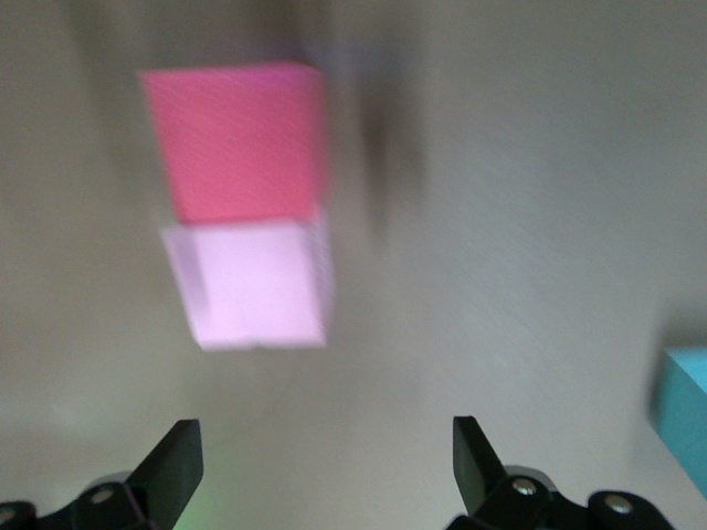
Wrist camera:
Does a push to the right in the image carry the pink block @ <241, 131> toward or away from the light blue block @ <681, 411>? toward
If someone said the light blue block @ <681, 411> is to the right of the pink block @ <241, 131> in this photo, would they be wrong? no
